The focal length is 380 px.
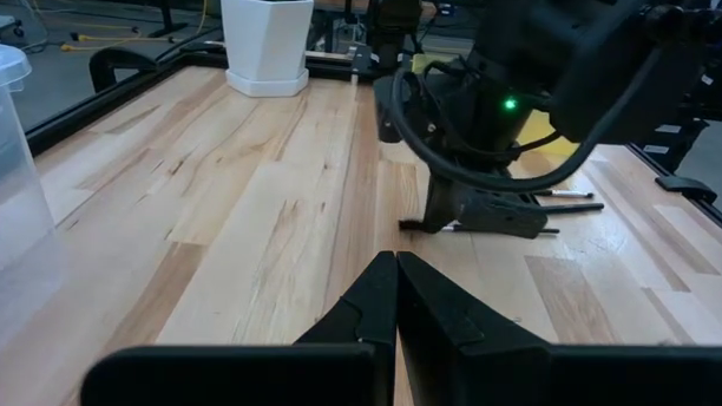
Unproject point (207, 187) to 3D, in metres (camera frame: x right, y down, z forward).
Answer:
(-0.153, -0.016, 0.380)

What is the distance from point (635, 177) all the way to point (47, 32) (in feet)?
16.288

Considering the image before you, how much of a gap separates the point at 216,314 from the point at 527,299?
228 mm

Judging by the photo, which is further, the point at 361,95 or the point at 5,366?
the point at 361,95

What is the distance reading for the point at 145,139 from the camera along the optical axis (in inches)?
17.79

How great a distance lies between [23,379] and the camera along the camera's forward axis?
212mm

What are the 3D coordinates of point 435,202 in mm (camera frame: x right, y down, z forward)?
(60, 0, 307)

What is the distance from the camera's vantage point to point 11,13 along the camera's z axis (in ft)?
12.352

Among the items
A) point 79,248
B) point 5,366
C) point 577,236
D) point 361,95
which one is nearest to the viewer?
point 5,366

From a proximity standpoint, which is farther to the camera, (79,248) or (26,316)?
(79,248)

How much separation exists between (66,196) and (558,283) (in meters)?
0.440

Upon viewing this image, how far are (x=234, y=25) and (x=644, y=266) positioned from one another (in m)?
0.575

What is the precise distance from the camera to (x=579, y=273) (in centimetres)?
31.9

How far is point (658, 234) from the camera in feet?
1.237

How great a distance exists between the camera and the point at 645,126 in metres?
0.188

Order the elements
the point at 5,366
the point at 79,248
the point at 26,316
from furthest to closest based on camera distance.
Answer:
the point at 79,248 > the point at 26,316 > the point at 5,366

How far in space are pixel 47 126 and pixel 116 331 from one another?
1.035 ft

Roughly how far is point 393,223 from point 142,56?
1.655 ft

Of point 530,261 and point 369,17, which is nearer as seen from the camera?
point 530,261

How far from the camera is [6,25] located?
3.464 m

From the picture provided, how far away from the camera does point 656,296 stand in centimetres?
30.4

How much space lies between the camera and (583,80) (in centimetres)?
17.2

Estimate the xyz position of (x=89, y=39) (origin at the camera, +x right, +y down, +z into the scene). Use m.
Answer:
(-2.650, -1.592, 3.709)
